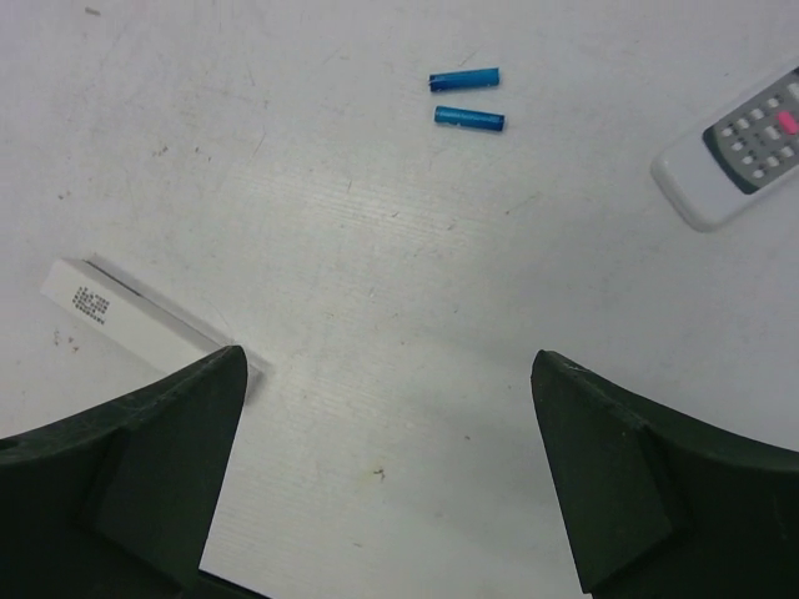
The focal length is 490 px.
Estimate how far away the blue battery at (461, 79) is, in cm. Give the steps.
Physical span: about 4.3 cm
Opposite edges: (429, 83), (499, 76)
Span in pixels = sqrt((499 - 429)^2 + (83 - 76)^2) = 70 px
Depth = focal length * physical span / span in pixels = 490 * 4.3 / 70 = 30.1 cm
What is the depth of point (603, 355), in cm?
29.8
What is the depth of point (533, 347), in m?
0.303
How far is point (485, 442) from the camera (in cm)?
30.7
